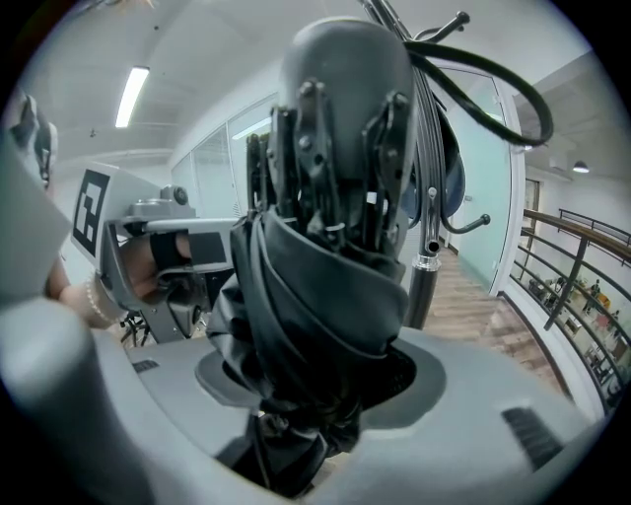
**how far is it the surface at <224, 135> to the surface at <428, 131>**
252 cm

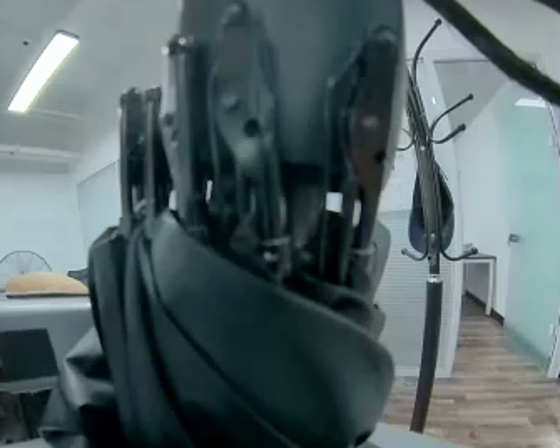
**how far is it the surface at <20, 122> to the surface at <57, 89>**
68 cm

